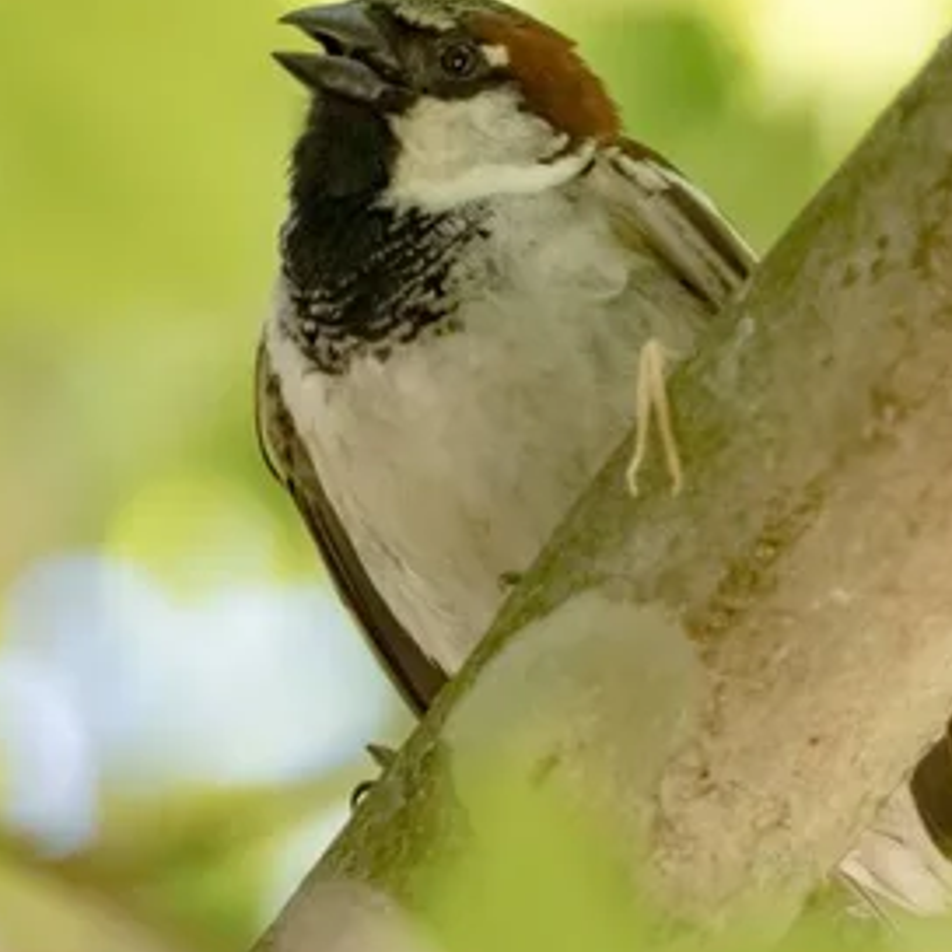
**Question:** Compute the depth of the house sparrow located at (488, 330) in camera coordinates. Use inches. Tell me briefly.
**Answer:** Around 19.4 inches.

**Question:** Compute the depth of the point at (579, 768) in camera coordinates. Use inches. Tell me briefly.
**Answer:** Around 14.7 inches.

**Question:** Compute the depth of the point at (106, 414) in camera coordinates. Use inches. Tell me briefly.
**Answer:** Around 27.5 inches.

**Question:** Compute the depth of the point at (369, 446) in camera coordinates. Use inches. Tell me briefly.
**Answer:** Around 19.6 inches.

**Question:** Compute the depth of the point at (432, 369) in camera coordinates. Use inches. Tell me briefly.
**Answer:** Around 19.5 inches.

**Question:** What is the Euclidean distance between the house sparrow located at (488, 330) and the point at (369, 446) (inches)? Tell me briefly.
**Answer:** Just about 0.8 inches.

